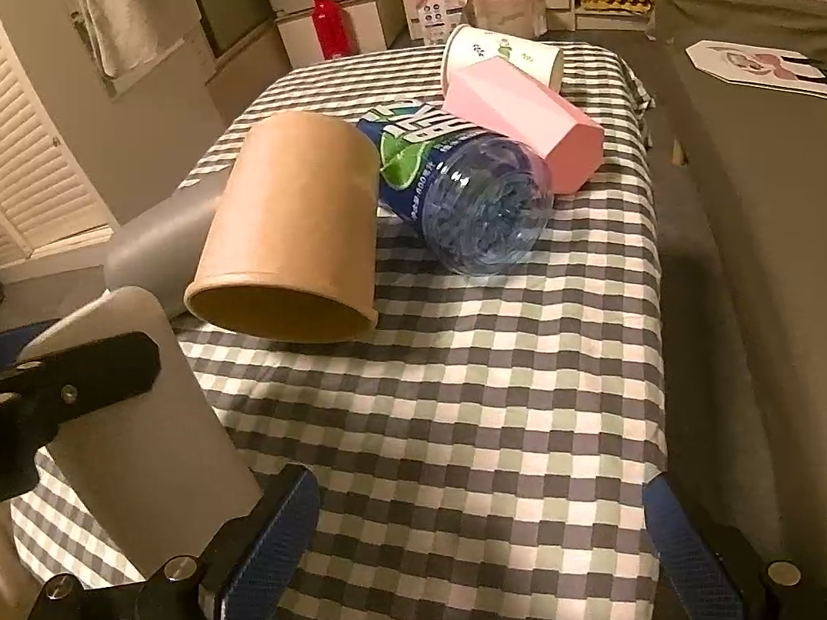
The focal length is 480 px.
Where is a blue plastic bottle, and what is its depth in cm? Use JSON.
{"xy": [473, 189], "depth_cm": 20.3}
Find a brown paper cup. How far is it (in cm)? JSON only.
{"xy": [289, 255], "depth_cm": 16.5}
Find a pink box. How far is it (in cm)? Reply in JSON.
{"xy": [494, 95], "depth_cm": 26.0}
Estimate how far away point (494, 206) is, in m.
0.214
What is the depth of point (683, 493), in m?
0.095
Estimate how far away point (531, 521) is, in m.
0.173
